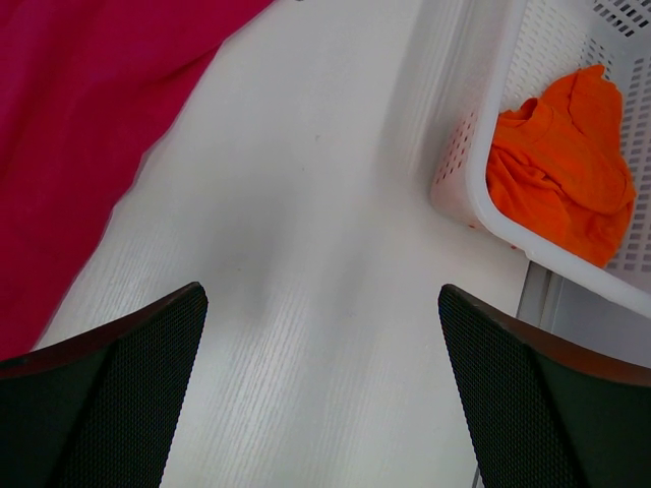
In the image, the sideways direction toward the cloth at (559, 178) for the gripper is right.
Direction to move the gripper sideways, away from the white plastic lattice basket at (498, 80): left.
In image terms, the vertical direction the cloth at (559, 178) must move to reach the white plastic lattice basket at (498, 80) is up.
